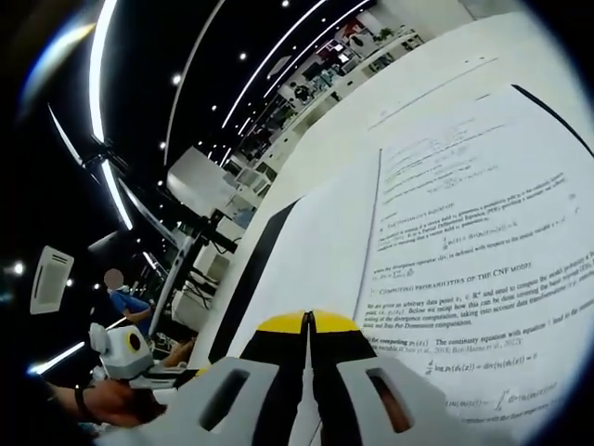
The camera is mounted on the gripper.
The distance from the camera to pixel (x=308, y=303) comes out to 152 mm.
Pixel (x=450, y=266) appears at a camera distance of 77 mm.
In terms of distance to the camera, between pixel (x=465, y=232) and pixel (x=276, y=168) the larger belongs to pixel (x=276, y=168).
Of pixel (x=326, y=151) and pixel (x=220, y=110), the more distant from the viewpoint is pixel (x=220, y=110).
The z-distance from the camera to pixel (x=445, y=200) is 99 mm.
